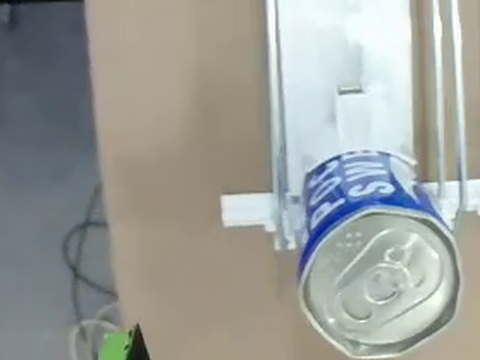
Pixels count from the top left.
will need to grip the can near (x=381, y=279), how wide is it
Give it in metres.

0.048 metres.

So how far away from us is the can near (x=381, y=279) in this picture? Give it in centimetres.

18.8 centimetres.

